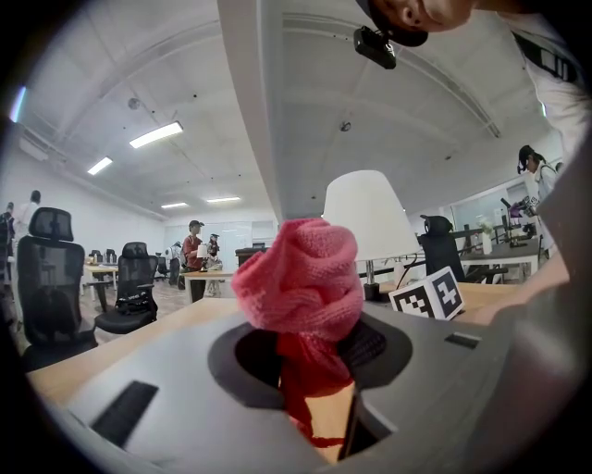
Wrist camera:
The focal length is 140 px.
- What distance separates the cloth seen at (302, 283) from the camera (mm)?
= 68
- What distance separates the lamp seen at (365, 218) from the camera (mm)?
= 229
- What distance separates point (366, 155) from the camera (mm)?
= 3301
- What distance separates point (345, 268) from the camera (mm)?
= 69
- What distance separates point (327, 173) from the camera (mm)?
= 4114
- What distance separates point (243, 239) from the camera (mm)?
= 4806
